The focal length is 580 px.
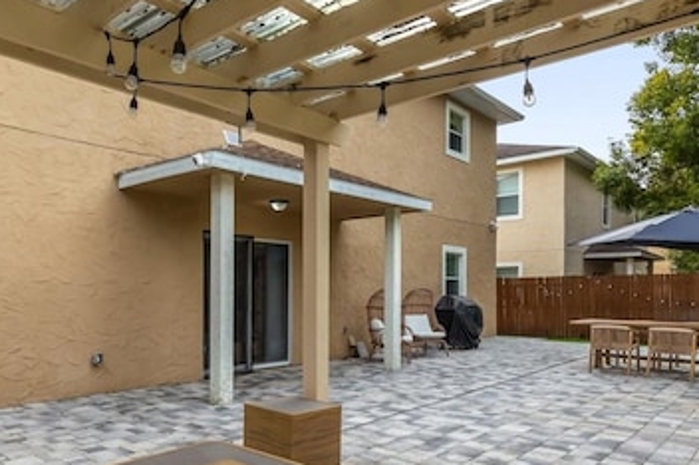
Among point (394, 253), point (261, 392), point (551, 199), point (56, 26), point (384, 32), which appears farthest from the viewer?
point (551, 199)

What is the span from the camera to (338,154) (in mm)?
11183

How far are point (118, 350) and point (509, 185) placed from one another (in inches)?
598

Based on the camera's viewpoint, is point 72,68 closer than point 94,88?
Yes

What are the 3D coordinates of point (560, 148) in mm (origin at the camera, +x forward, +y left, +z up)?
(18322, -6204, 2414)

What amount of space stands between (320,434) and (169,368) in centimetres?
449

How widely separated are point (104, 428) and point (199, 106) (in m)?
3.19

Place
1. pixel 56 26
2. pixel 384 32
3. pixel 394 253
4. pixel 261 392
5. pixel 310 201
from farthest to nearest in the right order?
pixel 394 253
pixel 261 392
pixel 310 201
pixel 384 32
pixel 56 26

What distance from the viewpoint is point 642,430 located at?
18.8 ft

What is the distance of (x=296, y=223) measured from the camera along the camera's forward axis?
32.7 feet

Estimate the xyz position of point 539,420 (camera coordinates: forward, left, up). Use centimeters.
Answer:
(603, -194, -197)

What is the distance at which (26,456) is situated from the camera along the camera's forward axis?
4.29 metres

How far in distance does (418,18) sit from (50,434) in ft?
15.4

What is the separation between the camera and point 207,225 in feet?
27.9

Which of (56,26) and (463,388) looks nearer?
(56,26)

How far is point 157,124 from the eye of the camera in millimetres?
8151

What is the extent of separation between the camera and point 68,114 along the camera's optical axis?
7087mm

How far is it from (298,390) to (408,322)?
456 cm

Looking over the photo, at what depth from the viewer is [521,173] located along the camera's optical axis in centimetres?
1937

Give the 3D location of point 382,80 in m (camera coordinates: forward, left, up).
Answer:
(4.69, -0.23, 1.16)

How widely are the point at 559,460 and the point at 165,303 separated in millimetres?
5419

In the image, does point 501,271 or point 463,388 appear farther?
point 501,271

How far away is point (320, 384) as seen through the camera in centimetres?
560
